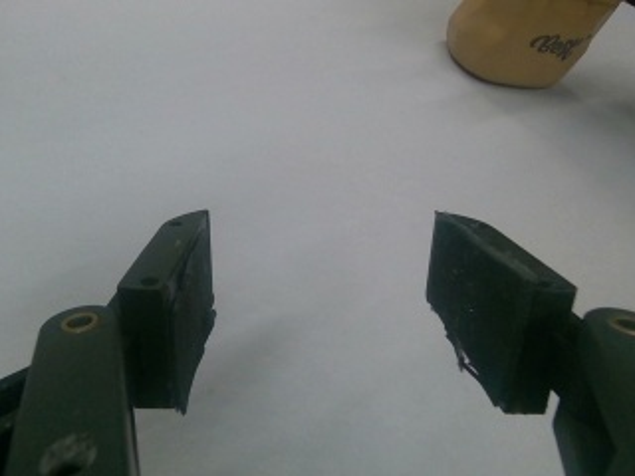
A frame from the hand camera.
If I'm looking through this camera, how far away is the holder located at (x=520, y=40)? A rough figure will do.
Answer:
10 inches
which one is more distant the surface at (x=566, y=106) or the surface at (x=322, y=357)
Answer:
the surface at (x=566, y=106)
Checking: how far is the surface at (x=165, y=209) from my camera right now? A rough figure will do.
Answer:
6 inches
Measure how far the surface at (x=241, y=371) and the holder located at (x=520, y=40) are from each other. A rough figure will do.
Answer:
10 inches
